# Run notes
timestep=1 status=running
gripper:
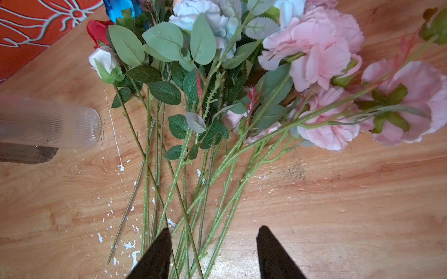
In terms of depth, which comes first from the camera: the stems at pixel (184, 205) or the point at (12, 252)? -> The stems at pixel (184, 205).
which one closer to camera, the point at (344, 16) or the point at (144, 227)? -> The point at (344, 16).
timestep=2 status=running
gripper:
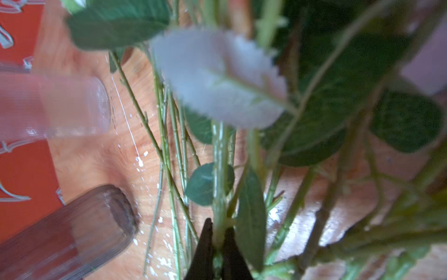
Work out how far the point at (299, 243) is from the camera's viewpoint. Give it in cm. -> Roughly 11 centimetres.
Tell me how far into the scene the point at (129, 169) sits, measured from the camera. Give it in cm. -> Roughly 24 centimetres.
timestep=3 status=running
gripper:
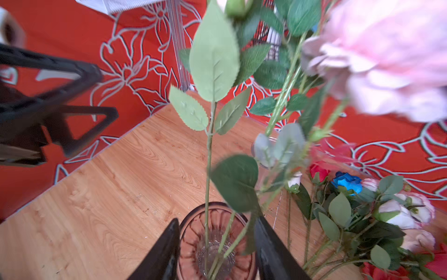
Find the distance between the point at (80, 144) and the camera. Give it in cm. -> Roughly 20 centimetres.
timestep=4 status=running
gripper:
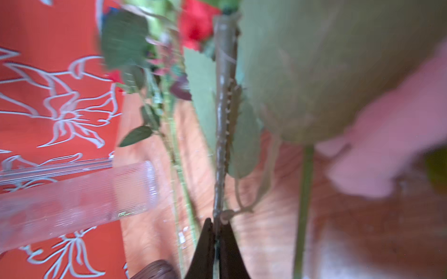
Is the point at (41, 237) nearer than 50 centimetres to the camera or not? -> Yep.
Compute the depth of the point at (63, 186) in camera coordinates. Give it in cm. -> Roughly 22 centimetres.
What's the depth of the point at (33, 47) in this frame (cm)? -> Roughly 29 centimetres.
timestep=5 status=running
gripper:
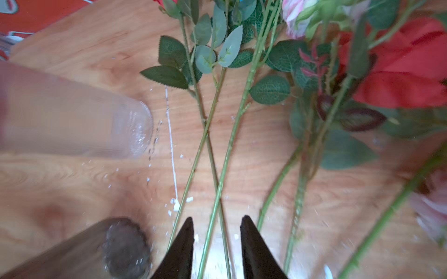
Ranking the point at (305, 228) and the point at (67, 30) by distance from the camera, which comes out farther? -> The point at (67, 30).
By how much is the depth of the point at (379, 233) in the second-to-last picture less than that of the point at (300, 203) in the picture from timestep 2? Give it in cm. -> 3 centimetres.
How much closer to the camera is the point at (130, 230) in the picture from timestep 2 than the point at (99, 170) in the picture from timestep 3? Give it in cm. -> 25 centimetres.
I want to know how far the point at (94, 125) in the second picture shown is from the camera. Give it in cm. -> Roughly 24 centimetres.
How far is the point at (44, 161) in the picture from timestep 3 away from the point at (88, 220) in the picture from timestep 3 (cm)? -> Roughly 30 centimetres.
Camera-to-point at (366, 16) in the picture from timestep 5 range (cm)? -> Roughly 10 centimetres.
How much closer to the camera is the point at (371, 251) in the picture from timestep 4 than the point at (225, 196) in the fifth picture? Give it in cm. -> 11 centimetres.
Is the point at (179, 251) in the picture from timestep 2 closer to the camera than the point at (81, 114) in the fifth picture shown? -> Nope.
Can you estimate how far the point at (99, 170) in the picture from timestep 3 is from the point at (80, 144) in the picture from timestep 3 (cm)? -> Roughly 35 centimetres.
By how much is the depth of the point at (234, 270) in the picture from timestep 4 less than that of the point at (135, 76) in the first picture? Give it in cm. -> 17 centimetres.
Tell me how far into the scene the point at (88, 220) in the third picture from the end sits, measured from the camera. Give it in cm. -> Roughly 39 centimetres.
